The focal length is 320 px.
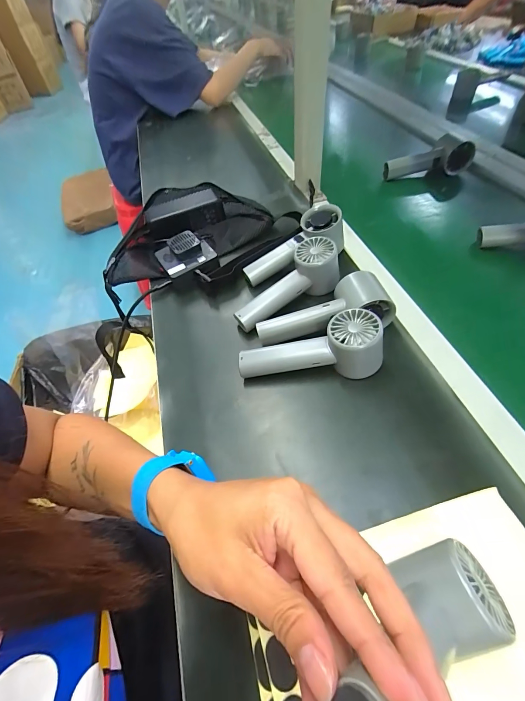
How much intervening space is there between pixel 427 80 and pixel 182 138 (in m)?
0.837

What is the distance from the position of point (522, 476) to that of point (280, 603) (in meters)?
0.254

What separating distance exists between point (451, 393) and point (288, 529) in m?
0.259

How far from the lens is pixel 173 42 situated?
0.905 metres

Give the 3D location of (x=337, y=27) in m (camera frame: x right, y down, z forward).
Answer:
(0.368, -1.578, 1.566)

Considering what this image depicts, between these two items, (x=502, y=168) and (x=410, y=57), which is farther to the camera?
(x=410, y=57)

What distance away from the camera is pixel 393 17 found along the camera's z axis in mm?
1340

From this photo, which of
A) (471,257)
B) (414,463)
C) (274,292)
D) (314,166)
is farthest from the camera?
(314,166)

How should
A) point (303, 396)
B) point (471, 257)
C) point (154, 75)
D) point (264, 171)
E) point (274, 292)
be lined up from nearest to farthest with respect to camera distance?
point (303, 396) < point (274, 292) < point (471, 257) < point (264, 171) < point (154, 75)

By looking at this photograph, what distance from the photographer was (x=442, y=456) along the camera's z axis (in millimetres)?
289

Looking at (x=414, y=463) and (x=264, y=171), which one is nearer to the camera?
(x=414, y=463)

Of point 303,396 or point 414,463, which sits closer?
point 414,463

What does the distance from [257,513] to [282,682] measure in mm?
168

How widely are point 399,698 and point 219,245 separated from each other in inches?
21.14

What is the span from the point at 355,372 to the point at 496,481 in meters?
0.150

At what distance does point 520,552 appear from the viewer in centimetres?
24.5

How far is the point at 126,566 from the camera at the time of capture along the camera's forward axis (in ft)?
0.646

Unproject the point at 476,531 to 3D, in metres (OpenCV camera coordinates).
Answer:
(0.171, 0.144, 0.255)

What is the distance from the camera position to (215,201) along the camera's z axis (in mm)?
540

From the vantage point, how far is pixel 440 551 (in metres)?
0.208

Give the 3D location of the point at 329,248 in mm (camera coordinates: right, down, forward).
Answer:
(86, -130, 406)

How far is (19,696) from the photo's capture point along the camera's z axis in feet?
0.484

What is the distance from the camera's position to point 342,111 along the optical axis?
0.934 m
